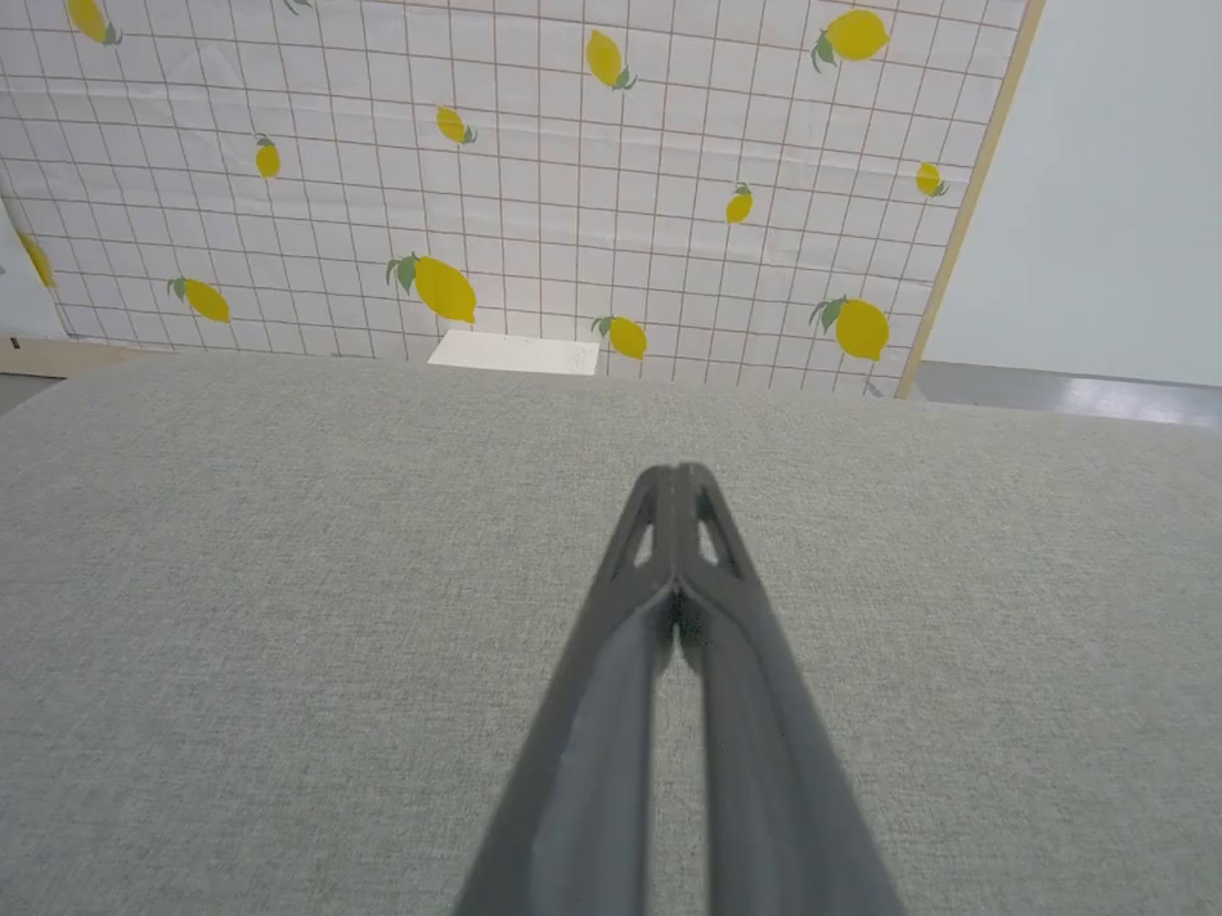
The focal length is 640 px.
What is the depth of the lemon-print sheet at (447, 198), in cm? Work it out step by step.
True span ≈ 122.3 cm
Endpoints: (7, 198), (962, 198)
Span in the image = 962 − 7 = 955 px
Depth = focal length × true span ÷ span in the image = 640 × 122.3 ÷ 955 = 82.0 cm
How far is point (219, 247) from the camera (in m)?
0.828
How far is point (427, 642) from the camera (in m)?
0.216
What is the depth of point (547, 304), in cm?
87.1
